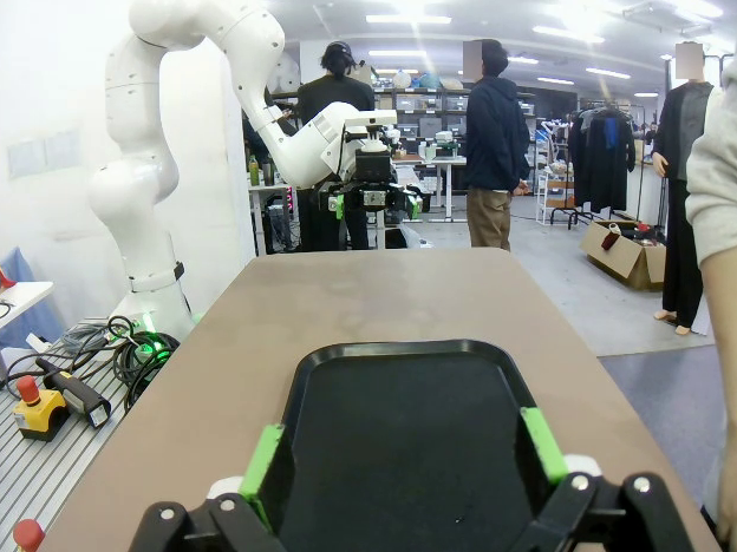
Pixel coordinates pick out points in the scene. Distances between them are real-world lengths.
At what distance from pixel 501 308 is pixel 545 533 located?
1.925ft

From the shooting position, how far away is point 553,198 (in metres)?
4.695

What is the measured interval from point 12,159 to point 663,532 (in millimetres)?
2685

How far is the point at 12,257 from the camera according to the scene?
1.674m

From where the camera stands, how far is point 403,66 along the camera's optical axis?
5402 mm

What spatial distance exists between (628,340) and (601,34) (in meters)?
4.094

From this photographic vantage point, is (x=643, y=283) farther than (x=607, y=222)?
No

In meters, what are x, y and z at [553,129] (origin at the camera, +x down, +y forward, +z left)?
(-2.044, 5.360, -2.548)

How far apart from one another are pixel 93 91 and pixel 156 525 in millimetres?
2223

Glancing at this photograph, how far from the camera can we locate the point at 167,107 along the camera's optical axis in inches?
64.37

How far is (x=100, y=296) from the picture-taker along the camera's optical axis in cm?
201.5

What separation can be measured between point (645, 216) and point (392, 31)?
382.4 cm

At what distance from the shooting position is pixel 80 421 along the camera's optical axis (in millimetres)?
582

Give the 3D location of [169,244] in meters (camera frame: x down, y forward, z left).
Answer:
(-0.064, 0.791, 0.393)

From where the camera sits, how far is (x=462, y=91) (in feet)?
17.707

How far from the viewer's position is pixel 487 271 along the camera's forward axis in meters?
0.808

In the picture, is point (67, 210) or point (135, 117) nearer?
point (135, 117)

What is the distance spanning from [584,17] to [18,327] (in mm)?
5570

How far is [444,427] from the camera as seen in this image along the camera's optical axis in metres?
0.395

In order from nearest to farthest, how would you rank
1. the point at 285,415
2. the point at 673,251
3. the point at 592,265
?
the point at 285,415, the point at 673,251, the point at 592,265

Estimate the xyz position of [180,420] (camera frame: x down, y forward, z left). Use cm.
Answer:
(15.7, 42.4, 20.7)

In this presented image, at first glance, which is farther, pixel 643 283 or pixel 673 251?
pixel 643 283

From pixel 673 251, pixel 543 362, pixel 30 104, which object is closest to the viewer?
pixel 543 362
